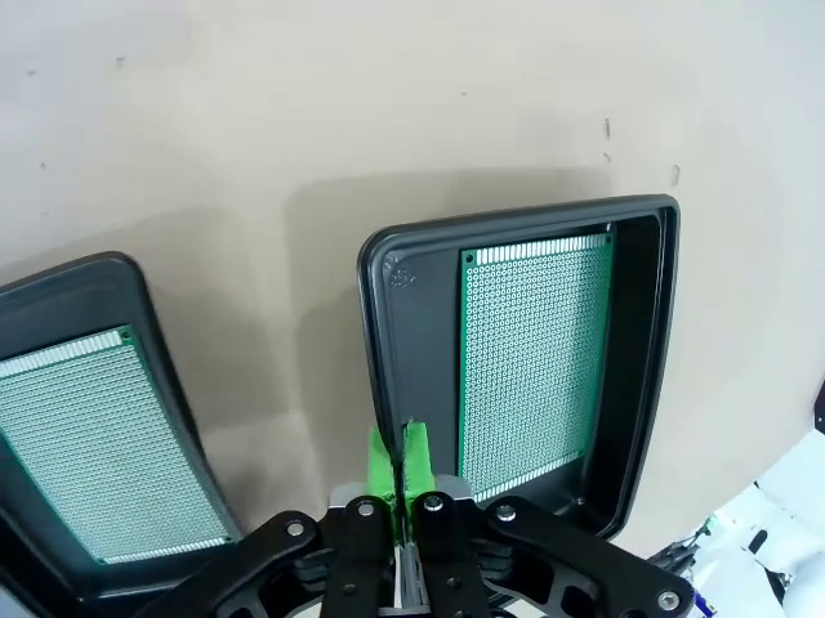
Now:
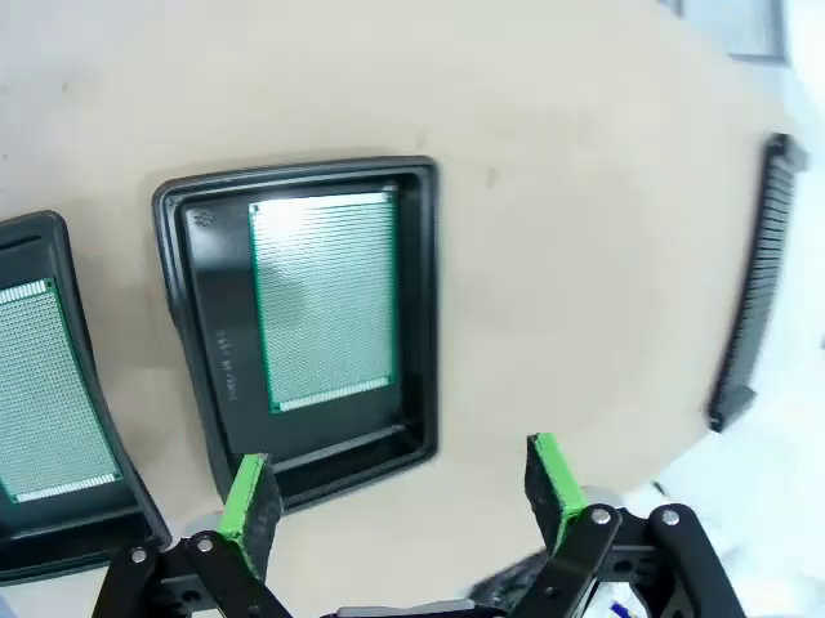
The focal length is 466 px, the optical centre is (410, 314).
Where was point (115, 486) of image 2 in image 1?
[224, 548]
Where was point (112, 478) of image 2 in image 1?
[222, 541]
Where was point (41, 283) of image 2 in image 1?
[115, 335]
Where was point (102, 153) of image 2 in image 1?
[187, 155]
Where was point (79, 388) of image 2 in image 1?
[176, 452]
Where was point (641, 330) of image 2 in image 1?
[777, 336]
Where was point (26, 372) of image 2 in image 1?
[105, 437]
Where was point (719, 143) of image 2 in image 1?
out of view
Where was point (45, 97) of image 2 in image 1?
[94, 80]
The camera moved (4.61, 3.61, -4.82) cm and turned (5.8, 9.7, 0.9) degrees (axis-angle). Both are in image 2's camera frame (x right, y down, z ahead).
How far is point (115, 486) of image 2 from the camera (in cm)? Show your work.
Match in image 1: (224, 548)
Lens distortion: too large to triangulate
Depth ≈ 21.3 cm
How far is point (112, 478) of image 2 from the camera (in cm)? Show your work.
Match in image 1: (222, 541)
Lens distortion: too large to triangulate
Depth ≈ 21.1 cm
